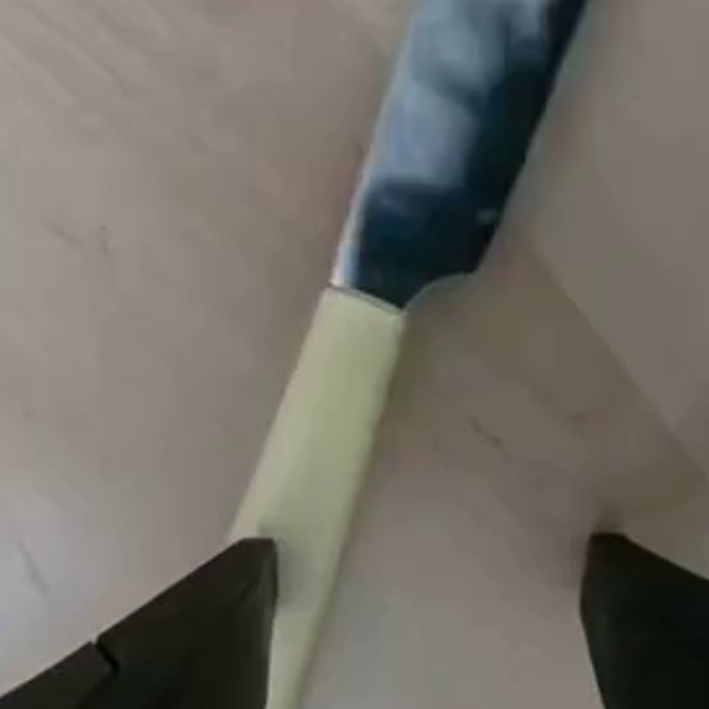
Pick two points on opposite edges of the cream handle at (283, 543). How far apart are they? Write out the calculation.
Actual size ≈ 1.5 cm
Endpoints: (231, 529), (341, 560)
Size in pixels = √((341 - 231)² + (560 - 529)²) = 114 px
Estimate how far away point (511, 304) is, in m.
0.088
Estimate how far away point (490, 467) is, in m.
0.098
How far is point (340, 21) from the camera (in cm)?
8.0
